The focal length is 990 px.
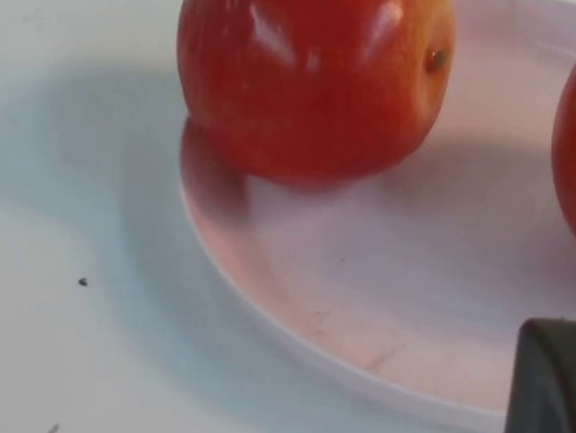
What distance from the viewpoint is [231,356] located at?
10.24 inches

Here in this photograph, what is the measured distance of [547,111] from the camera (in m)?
0.335

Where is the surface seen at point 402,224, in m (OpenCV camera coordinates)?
(0.033, 0.002, 0.295)

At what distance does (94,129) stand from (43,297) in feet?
0.242

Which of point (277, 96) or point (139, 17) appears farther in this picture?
point (139, 17)

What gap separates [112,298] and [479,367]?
0.099 metres

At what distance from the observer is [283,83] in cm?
25.4

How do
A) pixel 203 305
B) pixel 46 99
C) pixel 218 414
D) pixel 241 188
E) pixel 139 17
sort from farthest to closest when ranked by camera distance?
pixel 139 17 > pixel 46 99 > pixel 241 188 > pixel 203 305 > pixel 218 414

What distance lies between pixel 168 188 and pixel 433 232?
8.1 cm

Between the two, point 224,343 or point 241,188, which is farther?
point 241,188

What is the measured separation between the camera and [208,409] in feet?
0.814

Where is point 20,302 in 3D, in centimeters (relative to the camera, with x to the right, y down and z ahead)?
(-7.3, 2.4, 27.0)

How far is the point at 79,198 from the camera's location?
30.0 centimetres

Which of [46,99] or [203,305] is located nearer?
[203,305]

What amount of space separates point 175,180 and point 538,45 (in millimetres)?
140

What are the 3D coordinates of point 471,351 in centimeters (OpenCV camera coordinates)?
(4.7, 3.5, 26.3)

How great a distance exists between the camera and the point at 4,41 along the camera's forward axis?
1.176 feet

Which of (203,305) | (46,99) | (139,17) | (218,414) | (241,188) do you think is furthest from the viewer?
(139,17)

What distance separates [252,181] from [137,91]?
0.211 feet

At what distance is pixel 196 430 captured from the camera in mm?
244

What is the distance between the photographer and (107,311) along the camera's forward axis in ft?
0.883

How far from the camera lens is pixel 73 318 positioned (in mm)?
267

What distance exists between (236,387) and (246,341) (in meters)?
0.015
